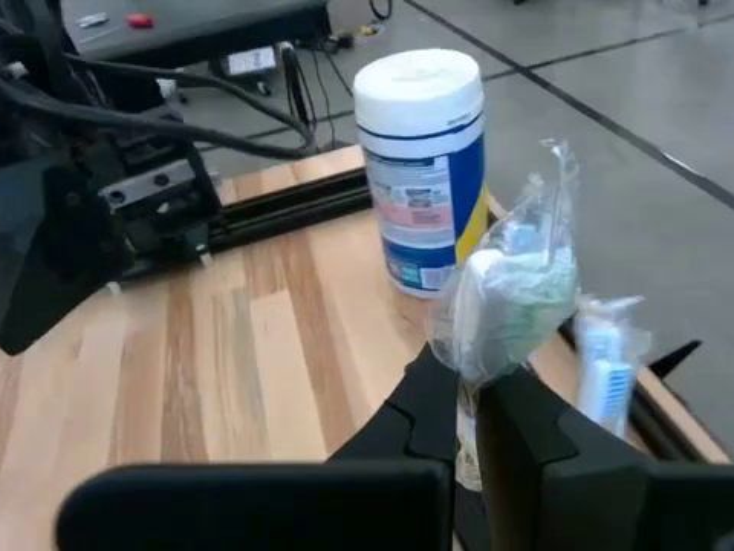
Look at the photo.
Prompt: I want the one farther from the camera, the surface at column 511, row 51 or the surface at column 687, row 320.
Response: The surface at column 511, row 51

Prompt: Okay, how far behind the surface at column 95, row 190 does the surface at column 410, row 95 sit?
Response: Approx. 15 centimetres

Prompt: What's the depth of the surface at column 274, row 80 in this frame?
Response: Approx. 325 centimetres

Prompt: Estimate depth: the surface at column 205, row 377.
Response: Approx. 48 centimetres

Prompt: camera to the surface at column 395, row 121 distance pls
Response: Approx. 38 centimetres

